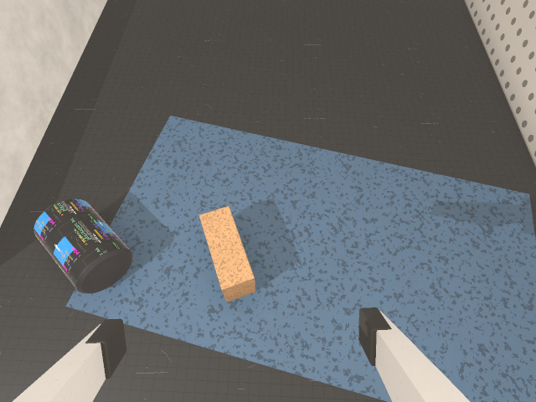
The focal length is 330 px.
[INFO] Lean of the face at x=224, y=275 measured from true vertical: 90 deg
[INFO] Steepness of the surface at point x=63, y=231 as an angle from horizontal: 7 deg
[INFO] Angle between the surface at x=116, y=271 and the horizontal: 90 deg
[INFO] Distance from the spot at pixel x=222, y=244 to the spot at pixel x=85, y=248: 6.4 in
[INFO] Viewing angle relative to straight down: 29 deg
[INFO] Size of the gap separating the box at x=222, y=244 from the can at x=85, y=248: 3.8 in
